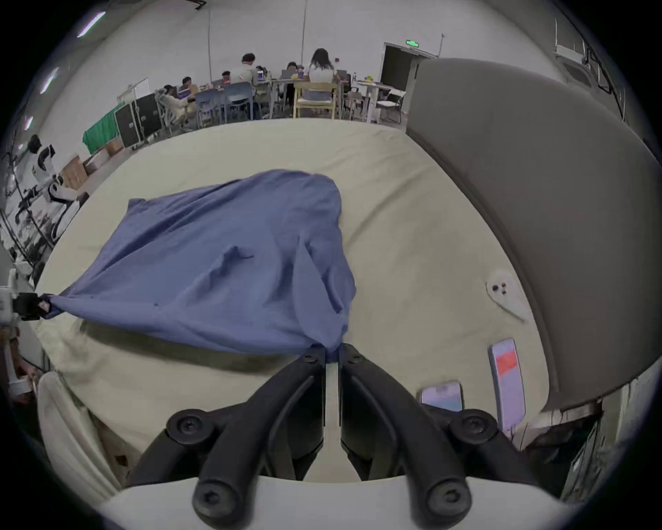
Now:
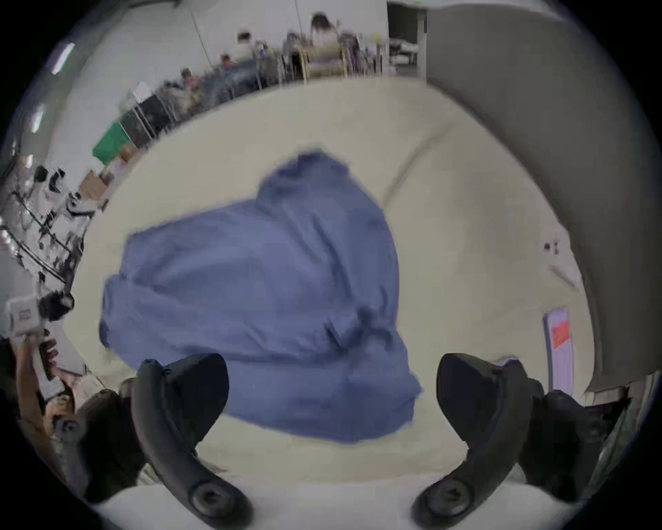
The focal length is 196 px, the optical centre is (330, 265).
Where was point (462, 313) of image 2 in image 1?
[415, 337]
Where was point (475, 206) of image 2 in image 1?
[434, 246]
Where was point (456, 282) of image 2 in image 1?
[410, 310]
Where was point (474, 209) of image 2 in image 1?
[432, 249]
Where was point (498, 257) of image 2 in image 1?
[450, 290]
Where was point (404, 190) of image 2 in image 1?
[371, 229]
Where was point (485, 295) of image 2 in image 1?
[437, 323]
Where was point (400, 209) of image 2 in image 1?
[365, 246]
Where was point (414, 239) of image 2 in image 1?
[376, 273]
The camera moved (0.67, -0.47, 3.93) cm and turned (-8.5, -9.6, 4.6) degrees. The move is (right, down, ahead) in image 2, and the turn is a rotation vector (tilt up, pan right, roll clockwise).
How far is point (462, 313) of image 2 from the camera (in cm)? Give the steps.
In image 1: (415, 337)
Lens distortion: too large to triangulate
Depth ≈ 20.8 cm
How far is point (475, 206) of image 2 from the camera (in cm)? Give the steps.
In image 1: (434, 246)
Lens distortion: too large to triangulate
Depth ≈ 27.5 cm
